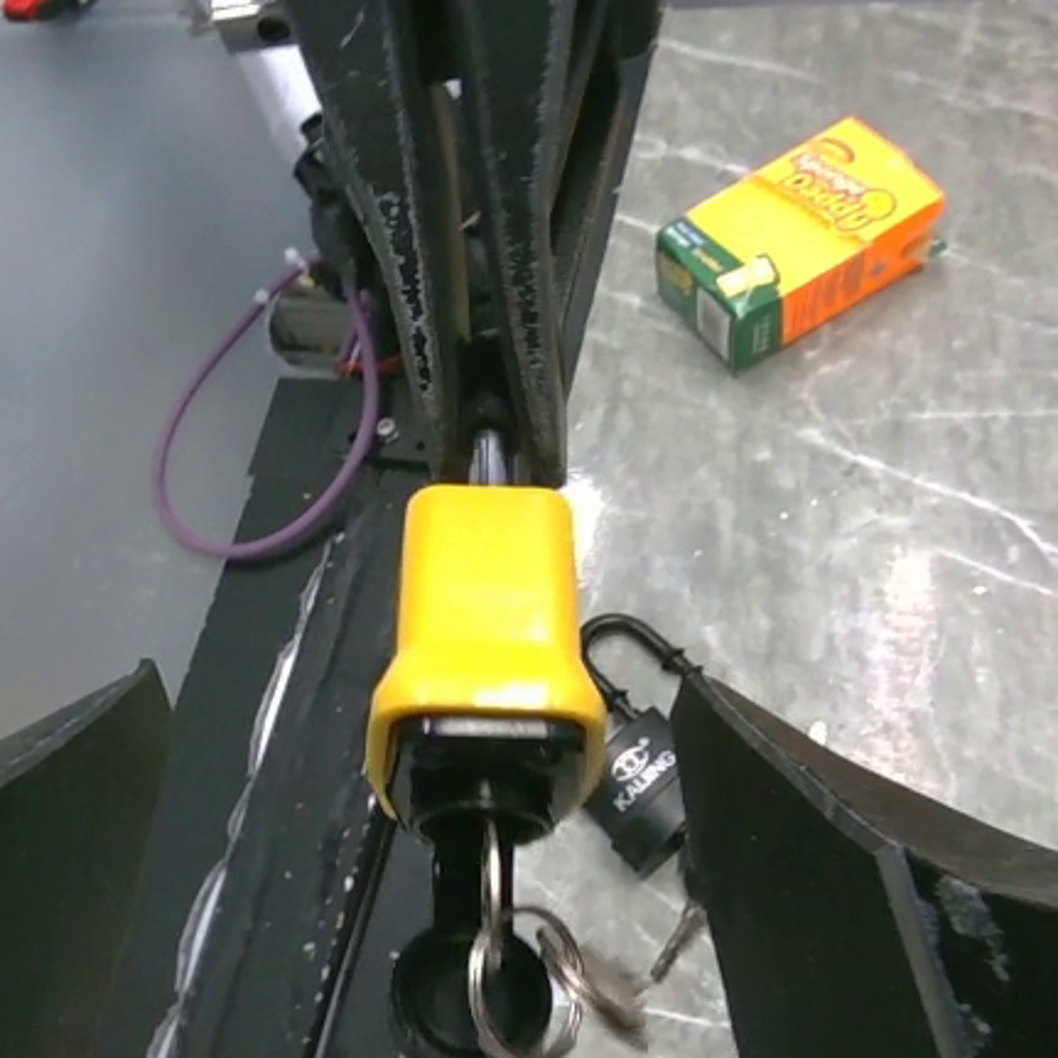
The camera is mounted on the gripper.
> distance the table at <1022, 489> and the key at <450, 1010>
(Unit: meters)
0.424 m
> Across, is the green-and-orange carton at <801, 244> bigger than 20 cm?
no
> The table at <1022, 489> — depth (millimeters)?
438 mm
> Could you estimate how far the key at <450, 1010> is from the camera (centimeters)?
11.7 cm
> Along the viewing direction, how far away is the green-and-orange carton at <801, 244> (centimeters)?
46.3 cm
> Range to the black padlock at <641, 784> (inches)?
15.6 in
